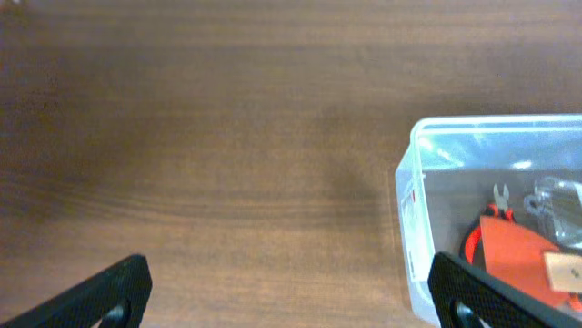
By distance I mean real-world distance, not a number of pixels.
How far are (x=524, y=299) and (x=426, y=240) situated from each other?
18.0 cm

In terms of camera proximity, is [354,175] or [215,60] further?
[215,60]

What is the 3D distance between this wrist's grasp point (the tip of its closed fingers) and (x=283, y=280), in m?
0.24

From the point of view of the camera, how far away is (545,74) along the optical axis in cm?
40.8

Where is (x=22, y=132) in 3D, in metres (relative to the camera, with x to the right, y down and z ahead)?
(-0.377, -0.045, 0.409)

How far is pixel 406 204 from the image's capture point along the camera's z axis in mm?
293

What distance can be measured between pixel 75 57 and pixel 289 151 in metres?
0.38

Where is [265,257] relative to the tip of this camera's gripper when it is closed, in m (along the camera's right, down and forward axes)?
(-0.028, 0.069, 0.233)

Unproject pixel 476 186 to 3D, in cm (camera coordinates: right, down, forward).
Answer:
(21.9, 2.6, 34.7)

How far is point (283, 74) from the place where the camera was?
428 millimetres

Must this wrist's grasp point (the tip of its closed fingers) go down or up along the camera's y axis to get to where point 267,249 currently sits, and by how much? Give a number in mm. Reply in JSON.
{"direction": "down", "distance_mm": 61}

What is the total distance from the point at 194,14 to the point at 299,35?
18.3 cm

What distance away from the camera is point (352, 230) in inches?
13.19

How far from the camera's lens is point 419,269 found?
26.0cm

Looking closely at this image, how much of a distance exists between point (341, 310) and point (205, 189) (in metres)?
0.21

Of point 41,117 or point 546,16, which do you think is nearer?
point 41,117

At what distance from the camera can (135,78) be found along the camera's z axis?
0.44 metres

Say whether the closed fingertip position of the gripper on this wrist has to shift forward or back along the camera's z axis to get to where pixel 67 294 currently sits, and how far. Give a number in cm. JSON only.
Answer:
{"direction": "back", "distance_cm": 2.8}

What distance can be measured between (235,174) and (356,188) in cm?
15.0

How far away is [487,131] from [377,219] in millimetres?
142

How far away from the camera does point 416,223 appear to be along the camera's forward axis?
256mm

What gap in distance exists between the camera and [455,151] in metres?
0.32

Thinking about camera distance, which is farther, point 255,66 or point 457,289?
point 255,66

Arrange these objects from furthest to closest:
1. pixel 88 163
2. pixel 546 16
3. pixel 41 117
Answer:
pixel 546 16, pixel 41 117, pixel 88 163

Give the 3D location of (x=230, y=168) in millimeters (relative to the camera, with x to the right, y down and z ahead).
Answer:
(-77, 4, 372)

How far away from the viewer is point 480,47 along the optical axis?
1.415 ft

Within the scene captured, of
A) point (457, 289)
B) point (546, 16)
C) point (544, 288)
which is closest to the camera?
point (457, 289)
